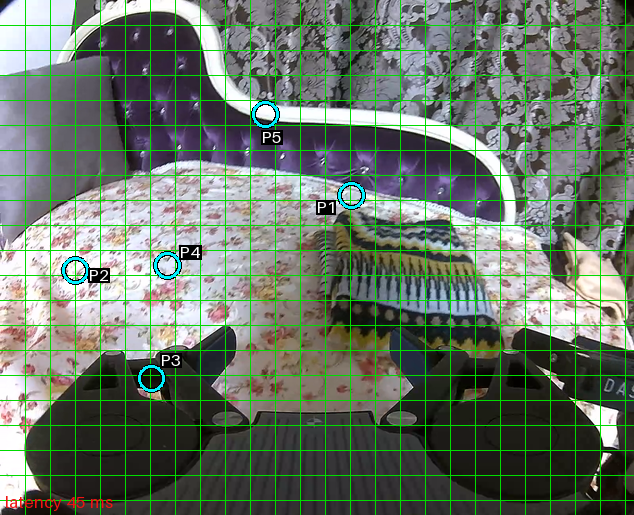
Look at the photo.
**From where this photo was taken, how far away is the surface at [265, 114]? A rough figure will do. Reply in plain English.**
The camera's distance to the surface at [265, 114] comes out to 651 millimeters.

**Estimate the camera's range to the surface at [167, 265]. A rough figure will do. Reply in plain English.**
The z-distance from the camera to the surface at [167, 265] is 344 millimeters.

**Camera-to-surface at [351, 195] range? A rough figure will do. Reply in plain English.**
The z-distance from the camera to the surface at [351, 195] is 604 millimeters.

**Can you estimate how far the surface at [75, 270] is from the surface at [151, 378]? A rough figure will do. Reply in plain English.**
From the surface at [151, 378] to the surface at [75, 270] it is 358 millimeters.

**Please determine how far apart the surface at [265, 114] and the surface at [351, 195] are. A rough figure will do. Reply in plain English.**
Going straight from the surface at [265, 114] to the surface at [351, 195] covers 302 millimeters.

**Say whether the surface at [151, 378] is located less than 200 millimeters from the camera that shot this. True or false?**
true

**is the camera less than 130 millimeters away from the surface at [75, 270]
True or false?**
false

